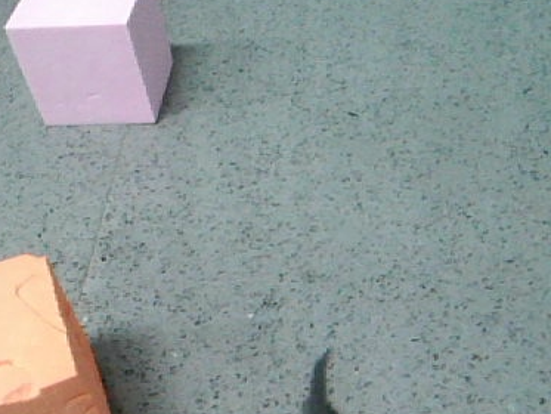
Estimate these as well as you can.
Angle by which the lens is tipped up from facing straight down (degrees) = 47
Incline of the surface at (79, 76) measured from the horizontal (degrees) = 89
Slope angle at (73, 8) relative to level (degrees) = 1
